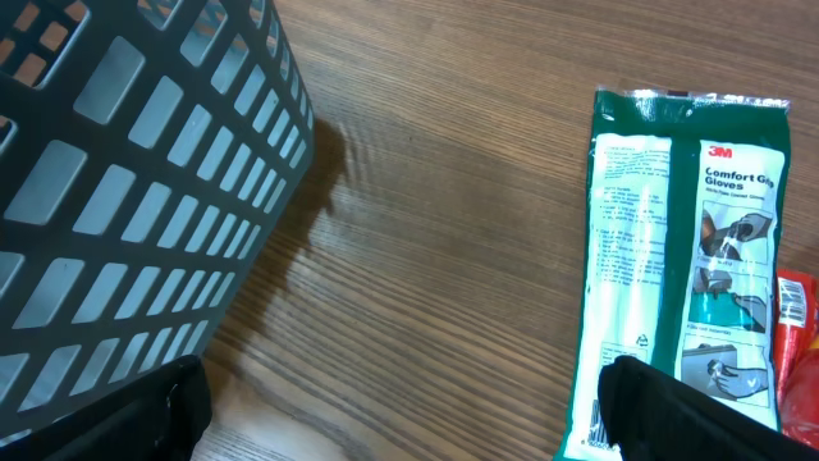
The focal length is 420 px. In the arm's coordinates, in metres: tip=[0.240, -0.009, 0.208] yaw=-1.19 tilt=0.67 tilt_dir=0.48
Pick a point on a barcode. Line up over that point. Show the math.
Barcode: pixel (791, 292)
Where the gripper would land: (431, 338)
Error right in the picture: about 0.248 m
Error up in the picture: about 0.034 m
Picture right, in the arm's axes = (cos(yaw), sin(yaw)) = (cos(-1.19), sin(-1.19)) = (0.372, -0.928)
Picture up, in the arm's axes = (-sin(yaw), cos(yaw)) = (0.928, 0.372)
Move = error right * picture right + error up * picture up = 0.248 * (0.372, -0.928) + 0.034 * (0.928, 0.372) = (0.124, -0.217) m
New position = tip + move = (0.240, -0.009) + (0.124, -0.217) = (0.364, -0.226) m
Length of the move = sqrt(0.124^2 + (-0.217)^2) = 0.250 m
Lined up to begin with (within 0.02 m)? 0.250 >= 0.02, so no
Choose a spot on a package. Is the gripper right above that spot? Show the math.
Package: pixel (689, 151)
Where the gripper would land: (431, 338)
Error right in the picture: about 0.190 m
Error up in the picture: about 0.136 m
Picture right, in the arm's axes = (cos(yaw), sin(yaw)) = (cos(-1.19), sin(-1.19)) = (0.372, -0.928)
Picture up, in the arm's axes = (-sin(yaw), cos(yaw)) = (0.928, 0.372)
Move = error right * picture right + error up * picture up = 0.190 * (0.372, -0.928) + 0.136 * (0.928, 0.372) = (0.197, -0.126) m
New position = tip + move = (0.240, -0.009) + (0.197, -0.126) = (0.437, -0.135) m
Length of the move = sqrt(0.197^2 + (-0.126)^2) = 0.234 m
Lined up (within 0.02 m)? 0.234 >= 0.02, so no
